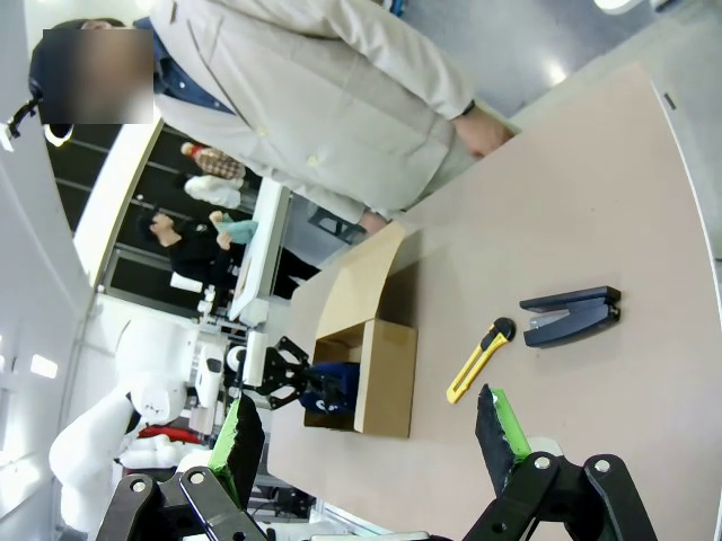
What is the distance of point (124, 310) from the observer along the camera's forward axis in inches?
215.10

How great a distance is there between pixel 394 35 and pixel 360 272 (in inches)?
17.36

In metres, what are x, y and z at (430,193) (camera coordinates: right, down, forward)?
(0.151, -0.190, 0.874)

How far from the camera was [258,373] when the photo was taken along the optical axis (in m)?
0.556

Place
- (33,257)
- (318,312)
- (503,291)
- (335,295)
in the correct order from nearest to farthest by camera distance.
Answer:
(503,291) < (335,295) < (318,312) < (33,257)

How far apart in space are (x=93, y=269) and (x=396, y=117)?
6.016 meters

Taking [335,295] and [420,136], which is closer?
[420,136]

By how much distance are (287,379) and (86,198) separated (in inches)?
249.66

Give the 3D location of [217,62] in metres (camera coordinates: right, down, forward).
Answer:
(-0.253, -0.384, 0.622)

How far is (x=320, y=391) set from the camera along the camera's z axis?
0.693m

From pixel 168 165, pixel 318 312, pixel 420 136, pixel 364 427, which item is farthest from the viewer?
pixel 168 165

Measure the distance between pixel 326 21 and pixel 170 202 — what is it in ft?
20.924

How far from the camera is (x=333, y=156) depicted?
79.1 centimetres

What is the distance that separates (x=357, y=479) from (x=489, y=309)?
0.421 m

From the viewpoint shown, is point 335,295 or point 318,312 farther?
point 318,312

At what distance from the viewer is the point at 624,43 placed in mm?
1362

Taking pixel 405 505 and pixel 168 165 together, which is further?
pixel 168 165

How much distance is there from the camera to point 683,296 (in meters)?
0.303

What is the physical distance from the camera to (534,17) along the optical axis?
1968 millimetres

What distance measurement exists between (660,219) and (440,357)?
1.234 feet

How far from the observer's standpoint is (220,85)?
0.658m

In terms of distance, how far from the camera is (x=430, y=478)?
0.548 metres

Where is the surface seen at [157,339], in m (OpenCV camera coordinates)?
(-0.318, 0.093, 0.585)
